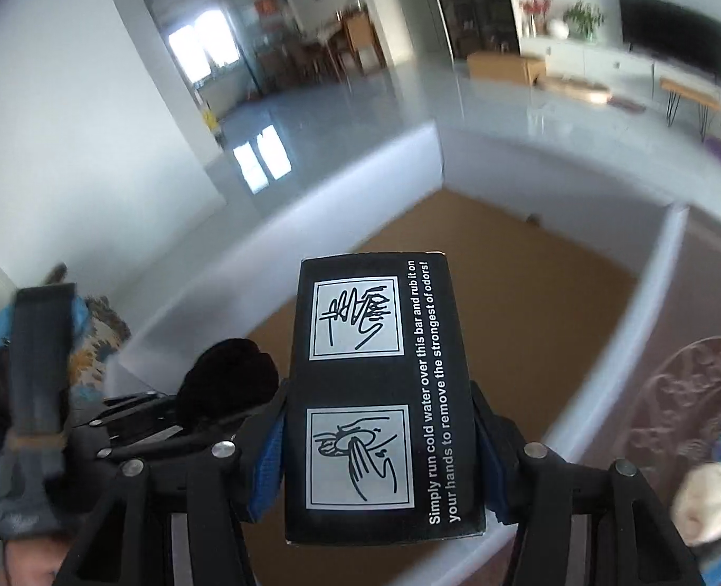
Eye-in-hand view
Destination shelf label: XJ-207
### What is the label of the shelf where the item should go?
The item should go to the shelf labelled XJ-207.

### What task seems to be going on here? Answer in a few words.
Moving a small package with a gripper.

### Depth reading at the surface at 502,73 in millimetres?
roughly 2012mm

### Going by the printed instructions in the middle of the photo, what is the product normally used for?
It is a bar that you rub on your hands under cold water to remove strong odors.

### need distance the black box at 372,321 to the surface at 454,204
Answer in millimetres.
roughly 318mm

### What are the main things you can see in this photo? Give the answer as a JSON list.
["black box with white text and two line drawings", "black gripper jaws", "large open container with white walls and a brown bottom", "wooden chair", "window", "white cabinet", "green plant", "shiny floor"]

### The surface at 303,331 closer than the surface at 331,247?
yes

### Taking 270mm as the threshold, is the black box at 372,321 beyond it from the camera?
no

